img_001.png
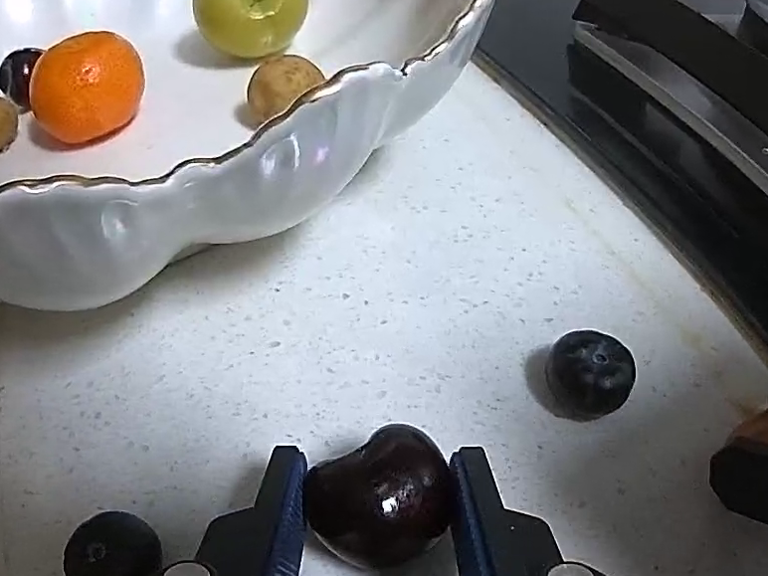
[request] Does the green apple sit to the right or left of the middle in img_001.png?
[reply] left
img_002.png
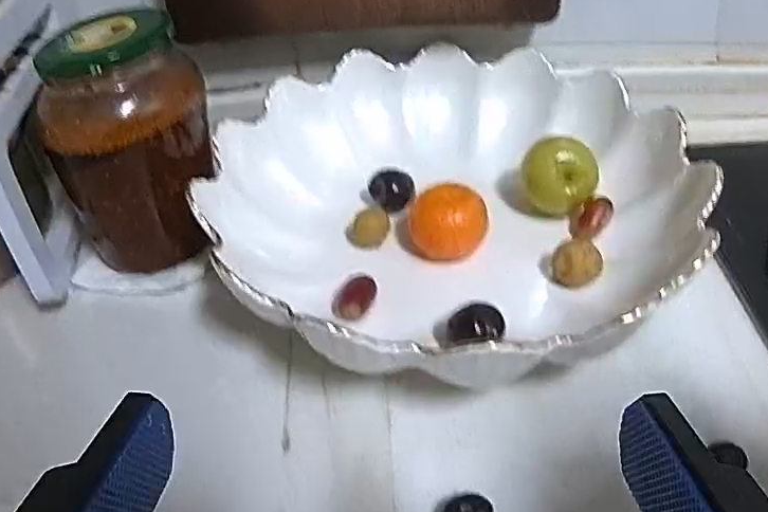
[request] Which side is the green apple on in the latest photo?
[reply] right
